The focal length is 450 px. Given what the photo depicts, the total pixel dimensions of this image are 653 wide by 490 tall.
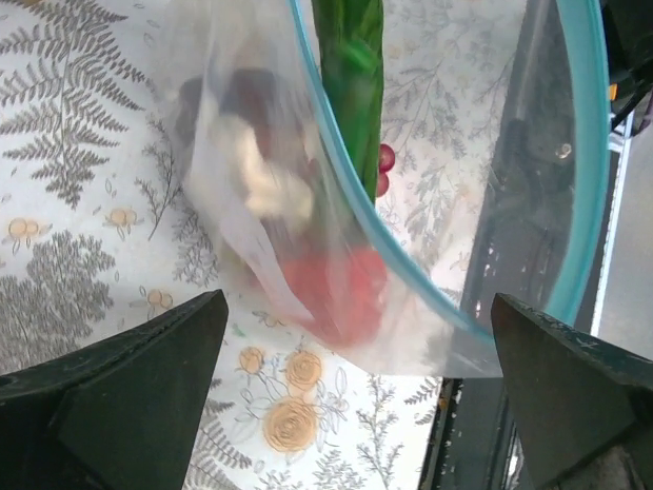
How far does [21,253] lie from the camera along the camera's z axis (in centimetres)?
31.1

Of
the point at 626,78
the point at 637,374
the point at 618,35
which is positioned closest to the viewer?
the point at 637,374

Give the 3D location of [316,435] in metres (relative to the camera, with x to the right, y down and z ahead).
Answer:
(-0.007, 0.144, 0.342)

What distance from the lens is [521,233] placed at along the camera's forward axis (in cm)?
39.1

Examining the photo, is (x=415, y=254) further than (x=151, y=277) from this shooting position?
Yes

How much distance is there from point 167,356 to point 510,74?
40.0 centimetres

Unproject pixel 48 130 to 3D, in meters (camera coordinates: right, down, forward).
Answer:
(-0.186, -0.077, 0.319)

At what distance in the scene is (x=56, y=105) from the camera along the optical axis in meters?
0.32

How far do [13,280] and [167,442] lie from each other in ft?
0.85

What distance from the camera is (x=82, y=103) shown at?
0.33 meters

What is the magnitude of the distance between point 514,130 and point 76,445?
407 mm

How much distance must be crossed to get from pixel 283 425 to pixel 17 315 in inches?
7.58

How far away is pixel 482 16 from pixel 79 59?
1.081 feet

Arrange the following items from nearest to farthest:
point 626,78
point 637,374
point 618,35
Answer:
point 637,374 → point 618,35 → point 626,78

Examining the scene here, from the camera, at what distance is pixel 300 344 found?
345 millimetres

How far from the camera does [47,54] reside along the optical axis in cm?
32.2

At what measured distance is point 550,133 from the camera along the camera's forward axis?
40.2 centimetres

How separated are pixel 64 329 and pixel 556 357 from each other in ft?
1.03

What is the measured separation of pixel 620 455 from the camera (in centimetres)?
7.2

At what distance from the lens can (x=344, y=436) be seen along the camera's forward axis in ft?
1.14

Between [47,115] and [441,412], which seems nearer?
[47,115]

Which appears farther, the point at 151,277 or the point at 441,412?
the point at 441,412

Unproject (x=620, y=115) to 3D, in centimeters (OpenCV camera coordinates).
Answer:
(24.3, -10.7, 35.2)
